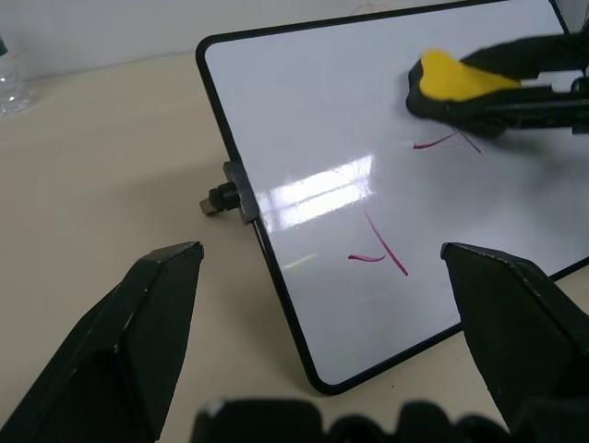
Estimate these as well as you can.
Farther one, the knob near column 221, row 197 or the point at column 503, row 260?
knob near column 221, row 197
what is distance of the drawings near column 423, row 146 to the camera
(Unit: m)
0.223
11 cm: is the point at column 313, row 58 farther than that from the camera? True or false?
True.
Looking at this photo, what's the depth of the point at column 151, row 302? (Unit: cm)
6.8
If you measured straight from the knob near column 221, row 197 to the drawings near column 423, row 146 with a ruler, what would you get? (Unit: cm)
12.6
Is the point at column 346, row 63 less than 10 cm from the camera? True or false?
False.
